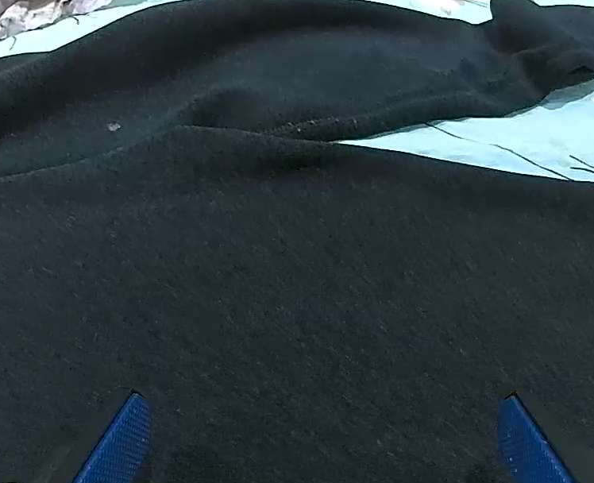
* **the spot at column 94, row 136 distance to camera:** 9.0 inches
* **camera distance difference the spot at column 460, row 106 vs the spot at column 143, row 370:** 4.3 inches
* **the spot at column 255, row 398 distance from viewpoint:** 5.5 inches
* **camera-to-spot at column 278, row 106 distance:** 9.3 inches
* **more distant: the spot at column 177, row 399 or the spot at column 99, row 443:** the spot at column 177, row 399
